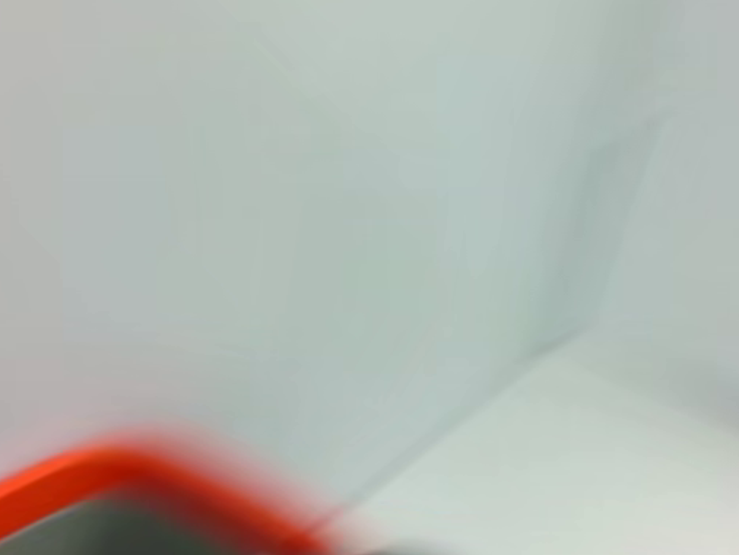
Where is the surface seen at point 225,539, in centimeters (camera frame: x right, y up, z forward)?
(-6.4, -11.6, 39.0)

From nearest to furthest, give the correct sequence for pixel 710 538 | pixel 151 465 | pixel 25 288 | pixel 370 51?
pixel 25 288 < pixel 151 465 < pixel 370 51 < pixel 710 538

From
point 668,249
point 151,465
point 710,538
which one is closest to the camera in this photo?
point 151,465

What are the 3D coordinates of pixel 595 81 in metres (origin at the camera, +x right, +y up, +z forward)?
(0.190, 0.166, 0.768)

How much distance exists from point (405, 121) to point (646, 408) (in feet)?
1.335

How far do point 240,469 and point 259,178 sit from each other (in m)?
0.190

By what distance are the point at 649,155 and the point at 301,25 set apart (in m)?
0.421

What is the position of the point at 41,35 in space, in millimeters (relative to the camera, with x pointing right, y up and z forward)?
(-120, 89, 327)

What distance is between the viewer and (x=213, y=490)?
0.407 meters

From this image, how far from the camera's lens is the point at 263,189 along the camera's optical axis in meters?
0.466

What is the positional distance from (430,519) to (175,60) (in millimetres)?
408

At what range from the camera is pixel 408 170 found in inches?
22.98

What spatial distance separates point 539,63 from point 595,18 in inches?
3.42

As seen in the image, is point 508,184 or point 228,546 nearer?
point 228,546

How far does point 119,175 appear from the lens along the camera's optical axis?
0.381 meters

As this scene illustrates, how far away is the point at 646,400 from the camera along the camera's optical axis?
82.8 cm

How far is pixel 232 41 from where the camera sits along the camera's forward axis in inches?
16.03

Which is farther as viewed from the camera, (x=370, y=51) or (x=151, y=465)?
(x=370, y=51)

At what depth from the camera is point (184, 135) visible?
404mm

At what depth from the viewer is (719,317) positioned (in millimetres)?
778

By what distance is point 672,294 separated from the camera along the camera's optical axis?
793mm

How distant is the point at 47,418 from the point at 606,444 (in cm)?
50.8
